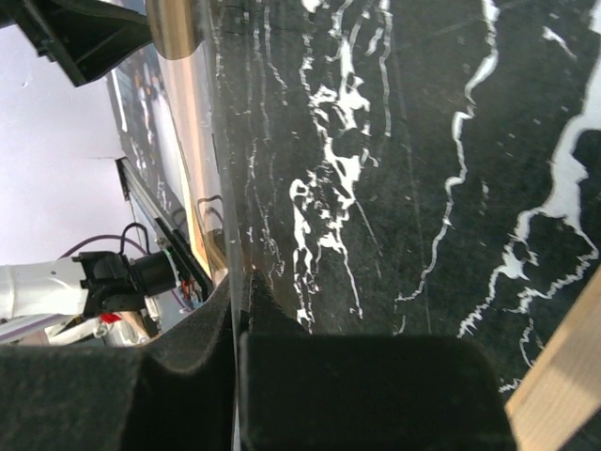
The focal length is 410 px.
Please report the distance between the lens and the surface at (180, 307).
[A] 38.8 centimeters
[B] 71.7 centimeters
[C] 20.9 centimeters
[D] 11.3 centimeters
B

How far away from the viewer does the surface at (273, 160) sit?
[A] 18.0 centimeters
[B] 26.9 centimeters
B

What's the extra depth of the surface at (37, 156) beyond the surface at (374, 386)?
[A] 37.9 centimeters
[B] 66.5 centimeters
B

Give the depth of the surface at (233, 147) relative to the camera.
[A] 175.3 centimeters
[B] 55.9 centimeters
[C] 31.6 centimeters
[D] 99.0 centimeters
C

